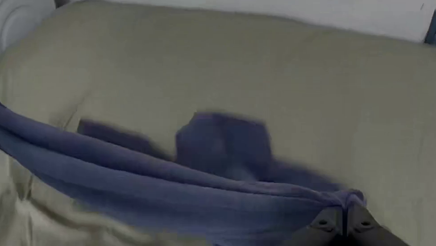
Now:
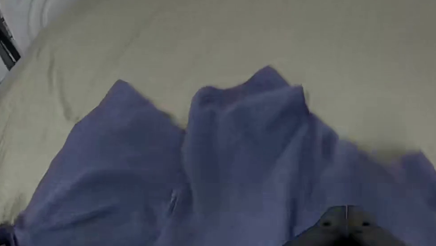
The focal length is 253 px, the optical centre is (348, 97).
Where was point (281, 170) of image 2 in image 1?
out of view
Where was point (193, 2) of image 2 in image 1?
[139, 68]
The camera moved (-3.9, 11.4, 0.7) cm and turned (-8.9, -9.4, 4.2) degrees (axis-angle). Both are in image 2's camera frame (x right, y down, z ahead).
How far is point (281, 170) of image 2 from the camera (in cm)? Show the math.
Same point in image 1: out of view, so can't triangulate
Depth: about 21.0 cm
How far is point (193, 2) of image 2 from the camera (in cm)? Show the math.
Same point in image 1: (139, 68)
Lens distortion: too large to triangulate
Depth: about 48.3 cm
